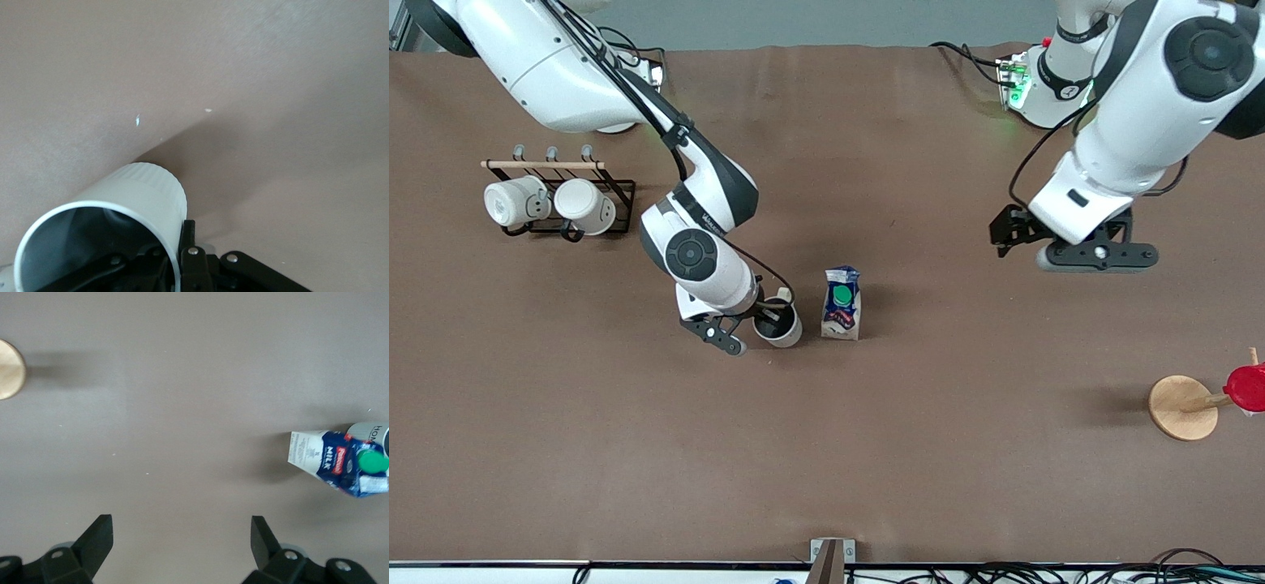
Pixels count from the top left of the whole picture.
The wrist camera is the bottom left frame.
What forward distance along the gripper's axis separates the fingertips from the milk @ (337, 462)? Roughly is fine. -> ~224 millimetres
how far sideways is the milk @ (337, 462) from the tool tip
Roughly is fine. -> Right: 243 millimetres
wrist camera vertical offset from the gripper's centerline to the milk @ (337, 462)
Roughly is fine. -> Up: 6 millimetres
